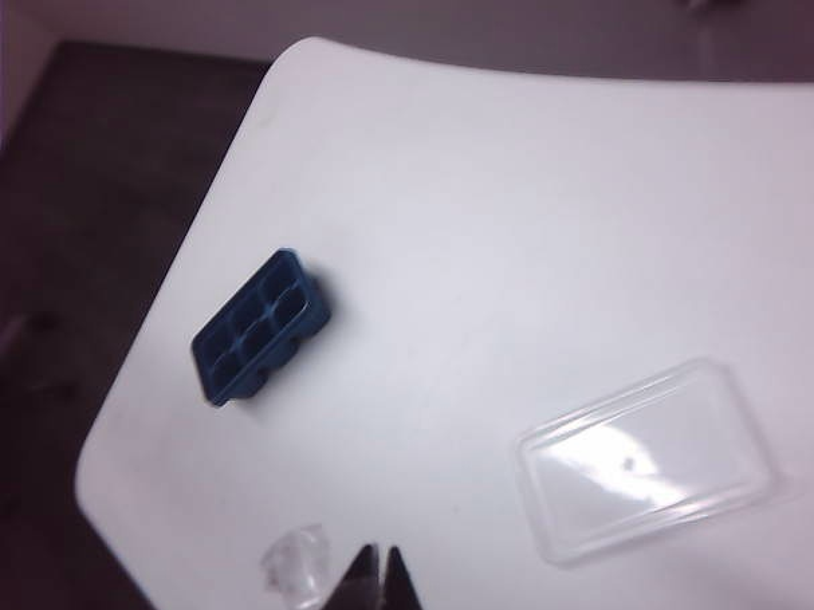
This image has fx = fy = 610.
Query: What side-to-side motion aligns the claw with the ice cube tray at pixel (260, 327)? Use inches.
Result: 4.9 in left
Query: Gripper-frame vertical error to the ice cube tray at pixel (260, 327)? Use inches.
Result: 6.0 in down
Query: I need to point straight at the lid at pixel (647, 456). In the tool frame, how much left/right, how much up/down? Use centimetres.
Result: 10.6 cm right, 12.6 cm down
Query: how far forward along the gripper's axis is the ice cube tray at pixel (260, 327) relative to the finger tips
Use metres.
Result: 0.307 m
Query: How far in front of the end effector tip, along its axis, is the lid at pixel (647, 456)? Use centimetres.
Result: 15.4 cm
